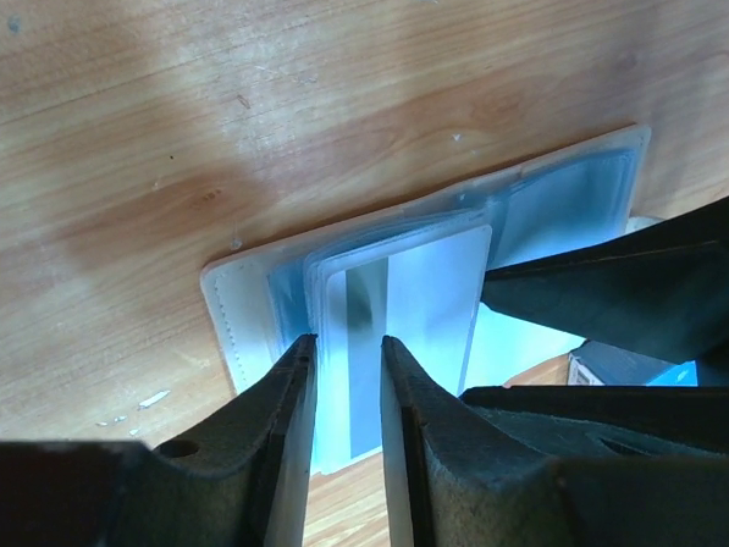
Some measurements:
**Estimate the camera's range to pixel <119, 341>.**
That's 13.6 cm.

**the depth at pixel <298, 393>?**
Depth: 10.0 cm.

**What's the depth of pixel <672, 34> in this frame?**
It's about 17.0 cm away.

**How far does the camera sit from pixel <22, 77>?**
It's roughly 9.6 cm from the lens.

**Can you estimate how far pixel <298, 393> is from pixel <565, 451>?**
Looks like 7.2 cm.

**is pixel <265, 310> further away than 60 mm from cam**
yes

